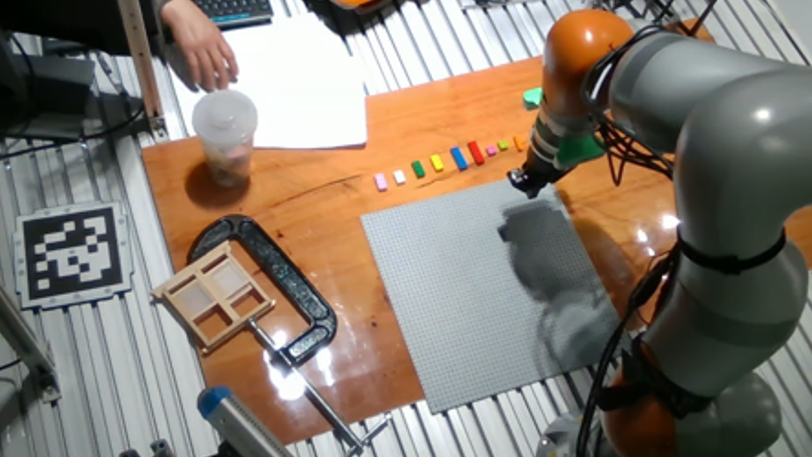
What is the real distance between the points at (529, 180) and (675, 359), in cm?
57.1
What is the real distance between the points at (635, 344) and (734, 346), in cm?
12.5
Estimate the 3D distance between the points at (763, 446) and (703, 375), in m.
0.158
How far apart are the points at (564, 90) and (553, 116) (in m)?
0.081
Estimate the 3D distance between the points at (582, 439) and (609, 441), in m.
0.207
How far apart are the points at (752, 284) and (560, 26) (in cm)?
44.8
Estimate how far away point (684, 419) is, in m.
0.927
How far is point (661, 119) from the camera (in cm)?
92.0
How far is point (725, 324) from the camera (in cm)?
86.6
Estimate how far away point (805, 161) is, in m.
0.738
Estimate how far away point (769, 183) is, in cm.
74.7
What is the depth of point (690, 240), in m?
0.843
